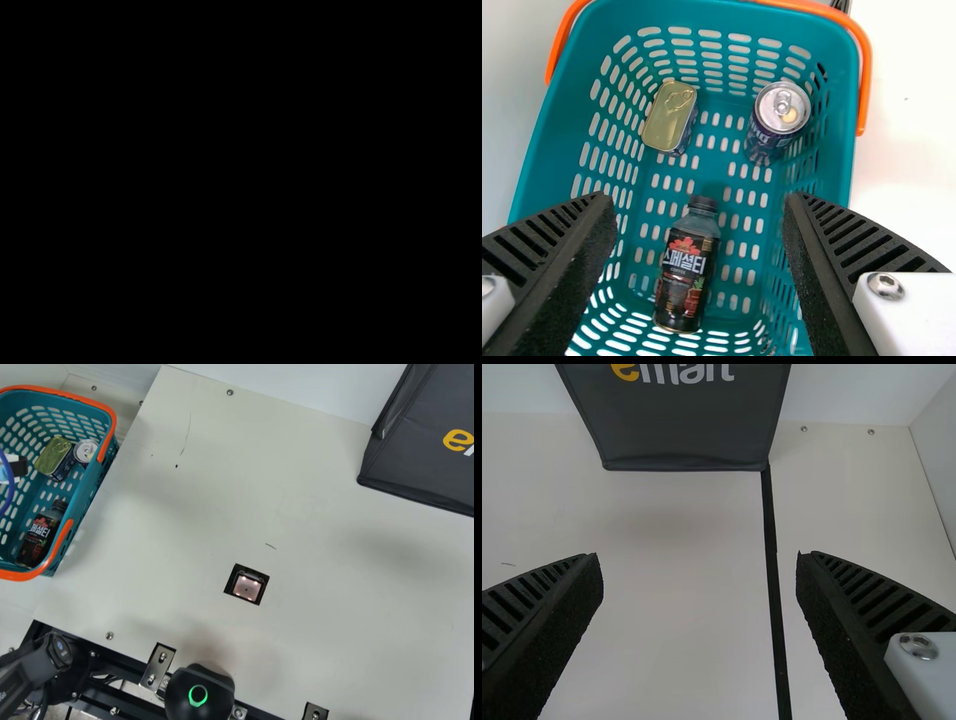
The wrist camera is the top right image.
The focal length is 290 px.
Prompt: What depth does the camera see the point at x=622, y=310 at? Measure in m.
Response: 0.368 metres

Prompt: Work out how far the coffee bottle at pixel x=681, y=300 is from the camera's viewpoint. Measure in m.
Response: 0.333 metres

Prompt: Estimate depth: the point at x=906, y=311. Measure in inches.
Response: 2.3 inches

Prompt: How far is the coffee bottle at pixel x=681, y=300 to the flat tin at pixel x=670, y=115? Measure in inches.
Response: 9.2 inches

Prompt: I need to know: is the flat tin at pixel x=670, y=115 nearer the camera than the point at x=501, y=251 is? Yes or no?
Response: no

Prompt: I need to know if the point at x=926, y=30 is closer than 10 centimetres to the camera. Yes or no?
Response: no

